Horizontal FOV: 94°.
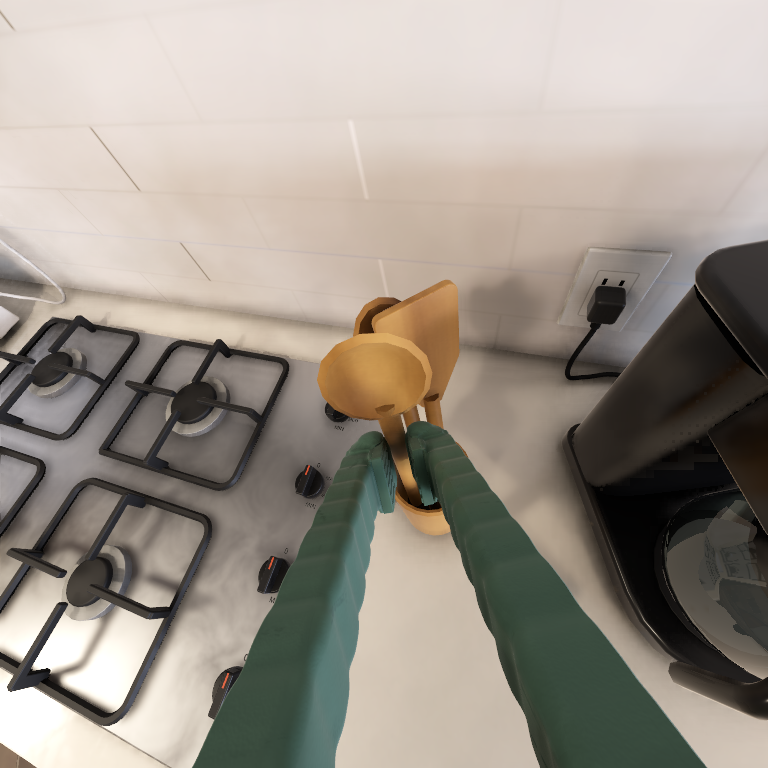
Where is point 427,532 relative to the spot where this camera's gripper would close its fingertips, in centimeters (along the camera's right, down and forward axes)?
(3.7, 11.6, 16.7)

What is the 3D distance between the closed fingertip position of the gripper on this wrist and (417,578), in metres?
0.232

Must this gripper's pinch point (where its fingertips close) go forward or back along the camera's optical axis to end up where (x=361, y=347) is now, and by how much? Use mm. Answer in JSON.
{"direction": "back", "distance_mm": 91}

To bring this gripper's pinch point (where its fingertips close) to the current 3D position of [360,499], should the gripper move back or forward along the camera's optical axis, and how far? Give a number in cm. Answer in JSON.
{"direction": "back", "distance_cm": 6.9}

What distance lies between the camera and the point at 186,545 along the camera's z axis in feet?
1.445

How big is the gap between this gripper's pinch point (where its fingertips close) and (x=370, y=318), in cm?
9.4

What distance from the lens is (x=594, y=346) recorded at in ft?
1.487

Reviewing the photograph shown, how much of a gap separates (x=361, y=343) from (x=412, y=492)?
223 millimetres

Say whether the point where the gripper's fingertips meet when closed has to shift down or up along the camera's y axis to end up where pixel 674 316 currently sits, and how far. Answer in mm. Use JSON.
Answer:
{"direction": "up", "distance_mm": 90}

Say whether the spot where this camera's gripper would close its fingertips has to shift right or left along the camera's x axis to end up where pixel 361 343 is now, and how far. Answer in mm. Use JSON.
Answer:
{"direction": "left", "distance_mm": 19}

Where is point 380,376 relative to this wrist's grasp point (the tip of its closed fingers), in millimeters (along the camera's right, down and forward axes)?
(-12, -52, -62)

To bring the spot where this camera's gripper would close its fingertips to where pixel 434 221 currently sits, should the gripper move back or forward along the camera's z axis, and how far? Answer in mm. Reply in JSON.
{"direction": "forward", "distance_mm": 133}

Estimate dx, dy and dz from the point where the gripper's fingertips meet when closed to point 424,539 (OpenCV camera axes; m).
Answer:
(0.035, 0.129, 0.180)

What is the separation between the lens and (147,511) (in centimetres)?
47.0

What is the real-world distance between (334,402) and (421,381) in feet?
0.134

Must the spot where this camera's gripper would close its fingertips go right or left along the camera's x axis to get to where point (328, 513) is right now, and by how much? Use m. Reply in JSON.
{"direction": "left", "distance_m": 0.033}

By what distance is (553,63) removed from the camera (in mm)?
234

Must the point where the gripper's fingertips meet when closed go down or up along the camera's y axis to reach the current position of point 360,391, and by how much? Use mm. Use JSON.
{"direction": "up", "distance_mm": 45}

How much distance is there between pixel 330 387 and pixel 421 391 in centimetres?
4.3

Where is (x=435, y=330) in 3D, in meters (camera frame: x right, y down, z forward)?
(0.033, -0.034, 0.230)
